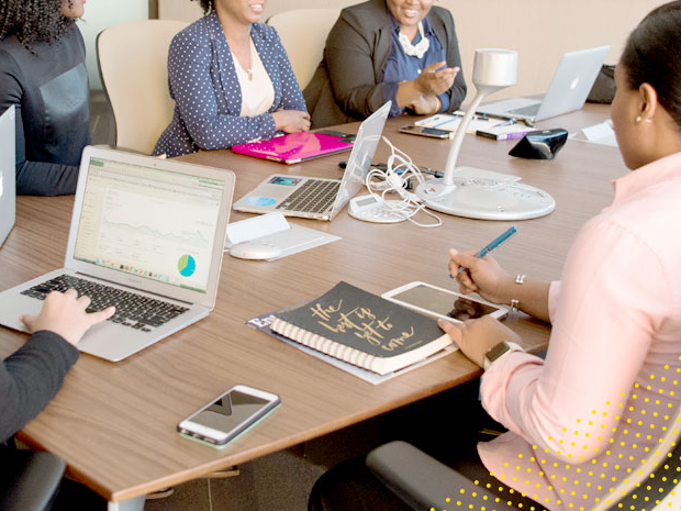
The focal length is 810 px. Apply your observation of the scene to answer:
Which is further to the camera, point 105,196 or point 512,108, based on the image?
point 512,108

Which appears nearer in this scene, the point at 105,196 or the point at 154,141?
the point at 105,196

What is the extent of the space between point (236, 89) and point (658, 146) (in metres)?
1.70

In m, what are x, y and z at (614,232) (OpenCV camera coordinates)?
(0.31, -0.03, 0.93)

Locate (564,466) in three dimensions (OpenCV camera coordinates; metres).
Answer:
(0.30, 0.28, 1.08)

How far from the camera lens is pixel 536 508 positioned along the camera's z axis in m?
1.13

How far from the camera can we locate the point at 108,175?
1.37m

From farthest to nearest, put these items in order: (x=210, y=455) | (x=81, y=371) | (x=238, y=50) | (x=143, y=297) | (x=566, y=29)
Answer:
(x=566, y=29) > (x=238, y=50) > (x=143, y=297) > (x=81, y=371) > (x=210, y=455)

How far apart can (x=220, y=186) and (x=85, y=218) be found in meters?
0.29

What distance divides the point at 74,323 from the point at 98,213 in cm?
28

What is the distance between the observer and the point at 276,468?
6.85 feet

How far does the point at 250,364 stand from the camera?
3.80 feet

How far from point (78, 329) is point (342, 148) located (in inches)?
50.7

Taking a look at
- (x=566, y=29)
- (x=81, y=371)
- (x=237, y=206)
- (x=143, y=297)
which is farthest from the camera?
(x=566, y=29)

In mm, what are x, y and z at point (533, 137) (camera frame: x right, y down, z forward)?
(556, -339, 2337)

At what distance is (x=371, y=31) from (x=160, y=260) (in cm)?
186

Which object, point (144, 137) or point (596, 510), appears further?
point (144, 137)

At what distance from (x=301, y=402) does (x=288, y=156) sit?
1207 millimetres

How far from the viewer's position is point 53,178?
1.88 m

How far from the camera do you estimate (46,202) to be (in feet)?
6.04

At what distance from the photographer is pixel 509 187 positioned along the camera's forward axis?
6.58 ft

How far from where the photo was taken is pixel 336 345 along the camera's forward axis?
118cm

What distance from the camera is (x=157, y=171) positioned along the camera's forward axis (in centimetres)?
132
